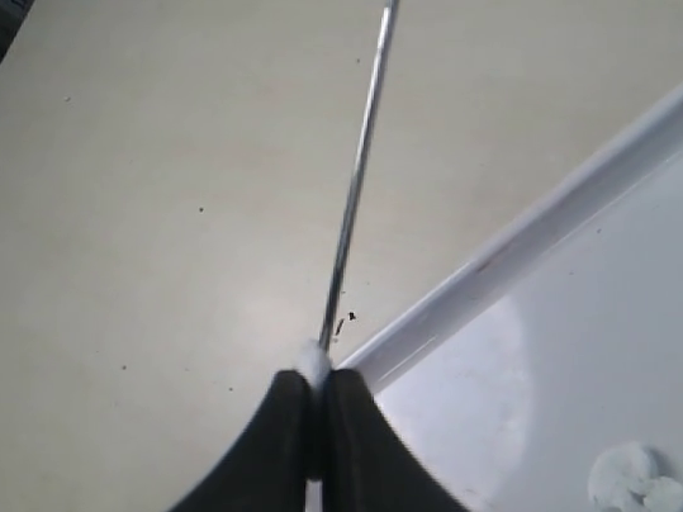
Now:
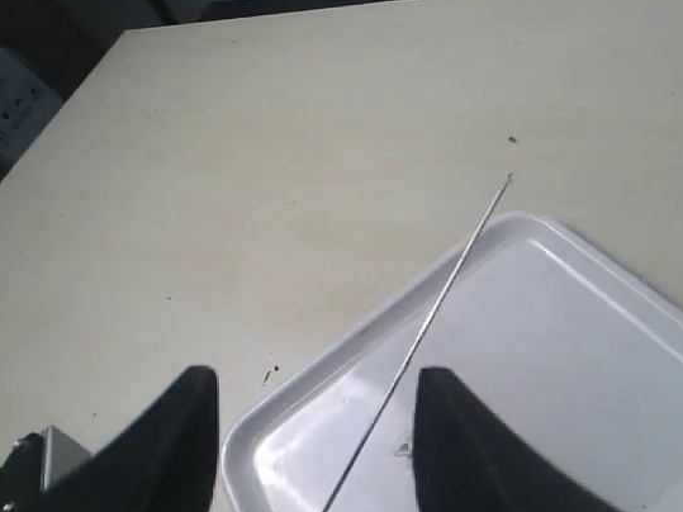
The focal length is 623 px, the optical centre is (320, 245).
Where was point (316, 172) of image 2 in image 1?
[387, 11]
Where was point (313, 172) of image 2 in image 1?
[383, 12]
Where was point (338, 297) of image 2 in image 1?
[437, 207]
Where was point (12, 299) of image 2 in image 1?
[26, 212]
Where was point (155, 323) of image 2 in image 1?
[187, 246]
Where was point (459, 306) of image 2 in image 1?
[649, 222]
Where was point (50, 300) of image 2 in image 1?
[66, 213]
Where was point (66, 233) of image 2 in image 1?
[76, 124]
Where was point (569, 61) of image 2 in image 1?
out of view
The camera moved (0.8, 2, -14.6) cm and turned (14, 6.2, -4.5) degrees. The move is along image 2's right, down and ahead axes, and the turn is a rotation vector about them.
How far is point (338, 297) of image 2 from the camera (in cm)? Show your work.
Same point in image 1: (437, 207)
Lens distortion: small
With the camera's turn undone = (437, 207) rotated by (-14, -6.2, 4.5) degrees = (366, 367)
Disparity in y = 367 − 297 = 70 px
Pixels from centre = 367 − 245 = 122 px
Depth = (focal length × move down − pixels from centre × move ahead) / disparity = (623 × 2 − 122 × (-14.6)) / 70 = (1246 − (-1781.2)) / 70 = 3027.2 / 70 = 43.2 cm
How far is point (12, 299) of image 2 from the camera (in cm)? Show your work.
Same point in image 1: (26, 212)
Lens distortion: small
With the camera's turn undone = (26, 212) rotated by (-14, -6.2, 4.5) degrees = (-68, 341)
Disparity in x = -68 − 12 = -80 px
Pixels from centre = -68 − 320 = -388 px
Depth = (focal length × move right − pixels from centre × move ahead) / disparity = (623 × 0.8 − (-388) × (-14.6)) / (-80) = (498.4 − 5664.8) / (-80) = -5166.4 / (-80) = 64.6 cm
